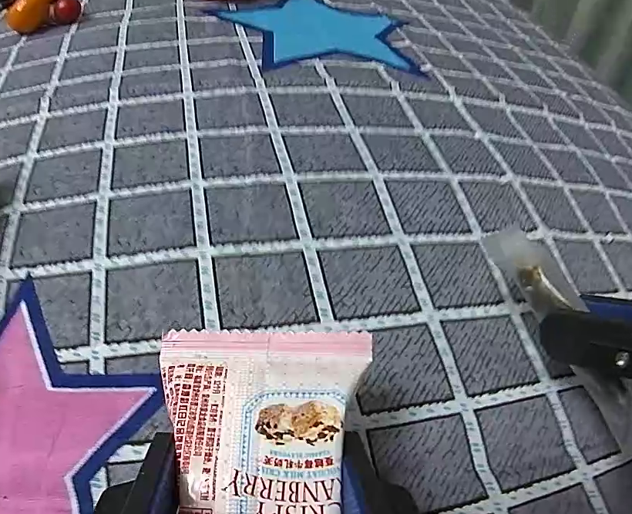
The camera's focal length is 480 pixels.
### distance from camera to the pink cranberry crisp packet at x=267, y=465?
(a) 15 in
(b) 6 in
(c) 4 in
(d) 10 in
c

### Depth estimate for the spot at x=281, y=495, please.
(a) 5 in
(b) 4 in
b

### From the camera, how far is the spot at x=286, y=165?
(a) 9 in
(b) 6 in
a

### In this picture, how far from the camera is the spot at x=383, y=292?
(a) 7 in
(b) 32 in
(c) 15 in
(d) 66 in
a

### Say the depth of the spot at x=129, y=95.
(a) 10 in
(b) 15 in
a

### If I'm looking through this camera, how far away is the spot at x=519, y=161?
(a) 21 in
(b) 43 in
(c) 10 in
c

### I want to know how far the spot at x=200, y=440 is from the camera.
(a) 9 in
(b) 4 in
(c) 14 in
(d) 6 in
b

